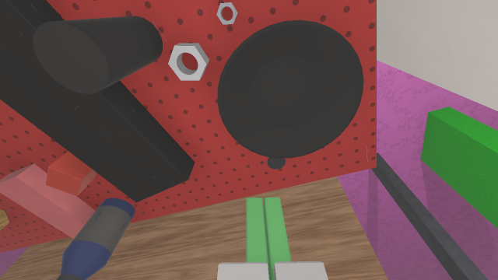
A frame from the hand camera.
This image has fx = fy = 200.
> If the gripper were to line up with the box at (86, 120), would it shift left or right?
That's left.
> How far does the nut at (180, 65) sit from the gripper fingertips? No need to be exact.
About 16 centimeters.
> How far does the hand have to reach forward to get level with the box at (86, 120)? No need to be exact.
The box at (86, 120): 11 centimeters.
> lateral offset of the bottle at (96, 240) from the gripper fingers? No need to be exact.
Roughly 22 centimeters to the left.
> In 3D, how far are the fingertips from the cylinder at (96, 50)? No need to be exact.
14 centimeters away.
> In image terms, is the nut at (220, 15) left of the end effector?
yes
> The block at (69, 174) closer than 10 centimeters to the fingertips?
no
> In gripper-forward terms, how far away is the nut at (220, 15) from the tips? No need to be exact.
Approximately 13 centimeters.
